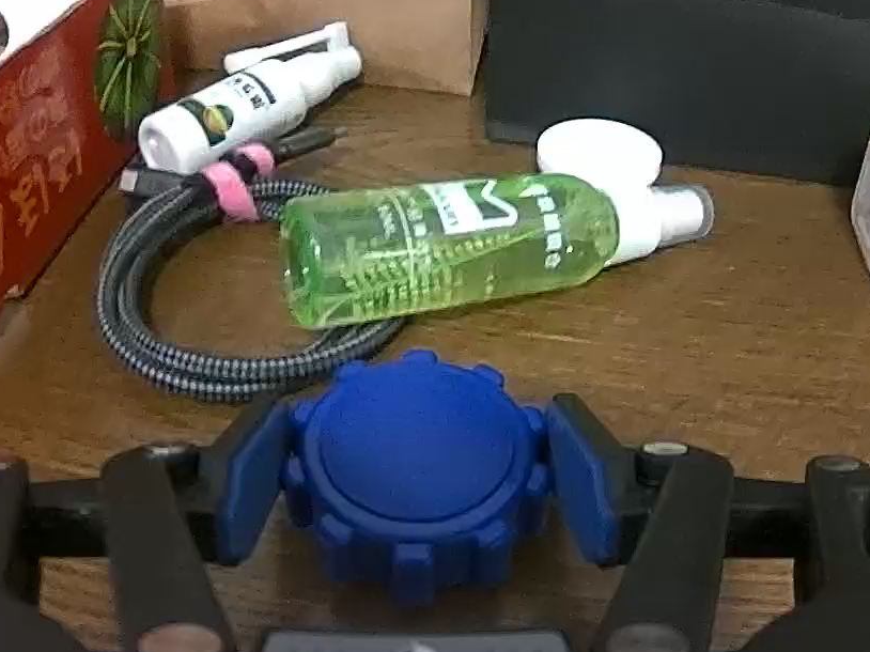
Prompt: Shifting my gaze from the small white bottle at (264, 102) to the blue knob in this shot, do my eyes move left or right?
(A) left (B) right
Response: B

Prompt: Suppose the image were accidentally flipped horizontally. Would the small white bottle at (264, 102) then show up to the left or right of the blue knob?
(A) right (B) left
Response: A

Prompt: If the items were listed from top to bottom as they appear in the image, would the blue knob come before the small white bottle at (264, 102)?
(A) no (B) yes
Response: A

